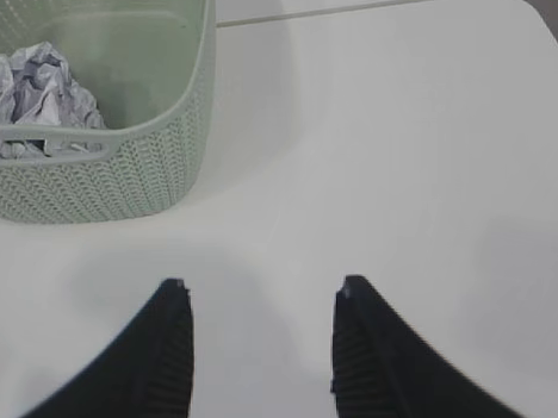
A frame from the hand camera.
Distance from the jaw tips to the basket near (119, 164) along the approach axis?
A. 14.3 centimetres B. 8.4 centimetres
A
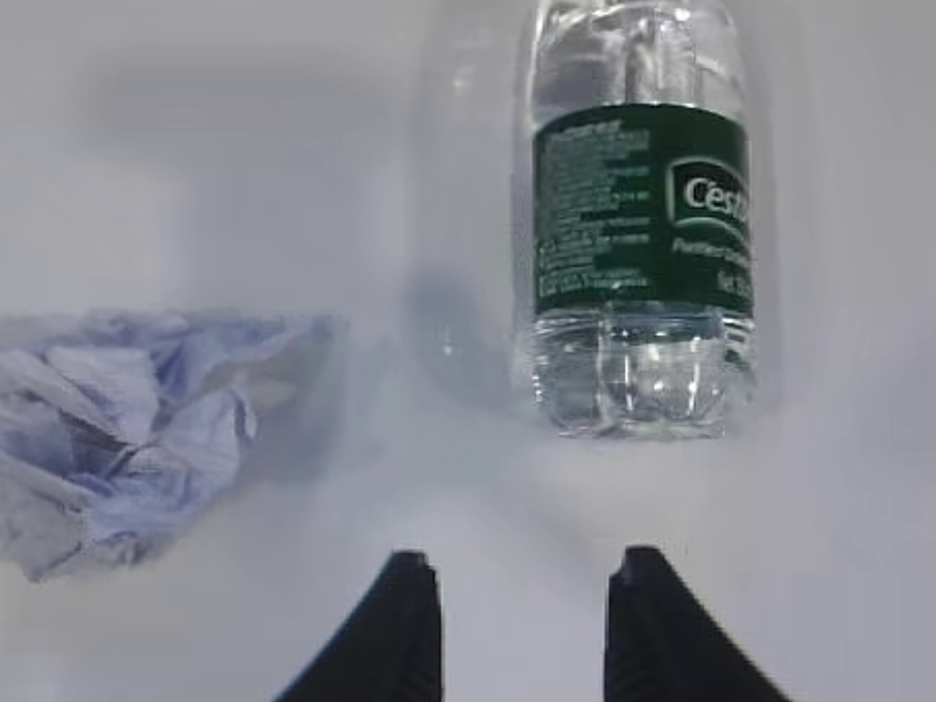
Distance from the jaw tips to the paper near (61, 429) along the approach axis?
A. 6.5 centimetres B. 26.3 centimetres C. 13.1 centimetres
C
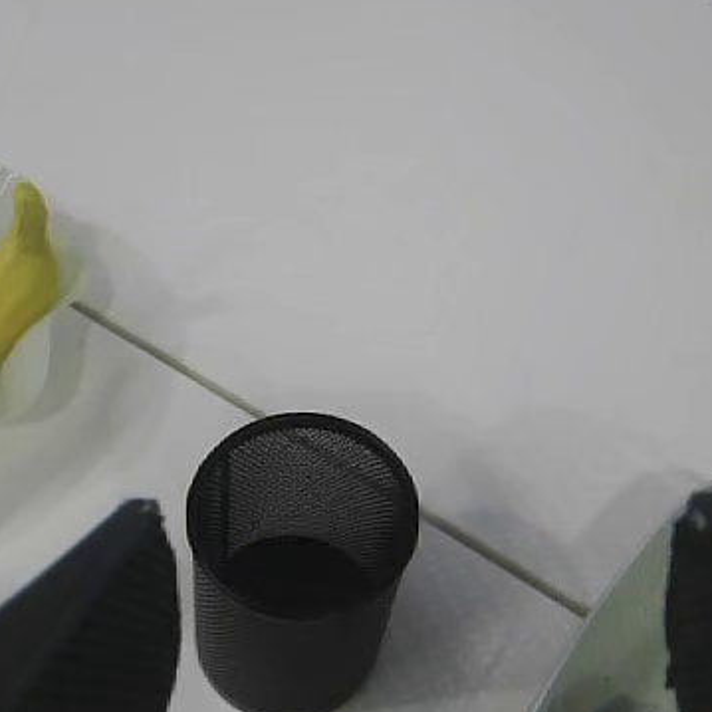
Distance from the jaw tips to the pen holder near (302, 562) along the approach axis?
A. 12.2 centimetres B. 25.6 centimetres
B
